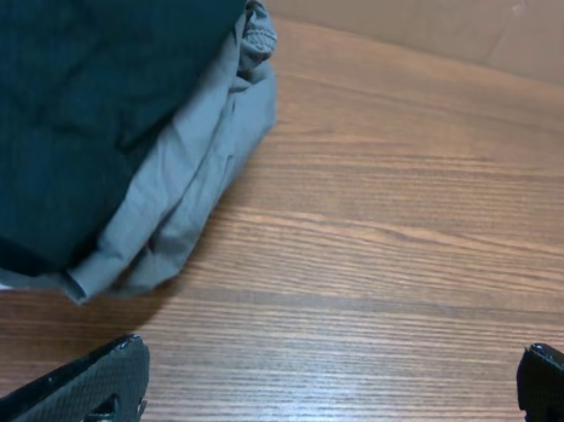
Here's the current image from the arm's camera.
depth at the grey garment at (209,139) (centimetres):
19.8
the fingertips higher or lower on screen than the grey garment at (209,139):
lower
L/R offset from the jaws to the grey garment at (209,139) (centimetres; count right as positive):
-6.3
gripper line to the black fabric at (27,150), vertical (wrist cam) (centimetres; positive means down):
-3.5
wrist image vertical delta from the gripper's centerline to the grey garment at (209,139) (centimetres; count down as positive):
-2.1
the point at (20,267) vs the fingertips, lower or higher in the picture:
higher
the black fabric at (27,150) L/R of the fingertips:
left
